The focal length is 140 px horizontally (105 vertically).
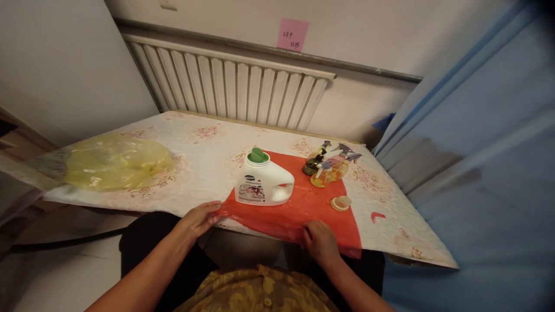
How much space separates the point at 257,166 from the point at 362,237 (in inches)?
18.73

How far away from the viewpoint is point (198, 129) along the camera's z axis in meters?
0.896

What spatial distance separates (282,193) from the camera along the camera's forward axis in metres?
0.474

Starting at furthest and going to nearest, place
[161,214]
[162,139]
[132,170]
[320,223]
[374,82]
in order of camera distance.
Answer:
[374,82] → [162,139] → [132,170] → [161,214] → [320,223]

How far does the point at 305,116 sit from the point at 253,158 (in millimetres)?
907

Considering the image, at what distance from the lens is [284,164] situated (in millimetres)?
720

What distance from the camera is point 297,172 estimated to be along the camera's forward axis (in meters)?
0.683

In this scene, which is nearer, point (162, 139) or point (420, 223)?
point (420, 223)

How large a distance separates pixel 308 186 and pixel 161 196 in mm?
542

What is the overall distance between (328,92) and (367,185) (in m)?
0.791

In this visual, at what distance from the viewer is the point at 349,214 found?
0.522 m

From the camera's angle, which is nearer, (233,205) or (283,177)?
(283,177)

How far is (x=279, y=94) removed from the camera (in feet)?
3.112

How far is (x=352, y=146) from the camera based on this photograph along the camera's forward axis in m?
1.059

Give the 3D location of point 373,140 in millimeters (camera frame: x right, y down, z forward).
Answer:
(799, -171, 1152)

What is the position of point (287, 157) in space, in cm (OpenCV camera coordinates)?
(6.0, 0.8, 77.3)

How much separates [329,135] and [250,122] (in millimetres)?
688

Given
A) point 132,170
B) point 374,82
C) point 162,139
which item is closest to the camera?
point 132,170

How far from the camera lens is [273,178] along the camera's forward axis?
1.216ft

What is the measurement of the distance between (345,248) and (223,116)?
1251 millimetres

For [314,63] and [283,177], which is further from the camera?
[314,63]

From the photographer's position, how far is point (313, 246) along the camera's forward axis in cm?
32.8

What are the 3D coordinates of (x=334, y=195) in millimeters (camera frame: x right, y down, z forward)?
(244, 220, 588)
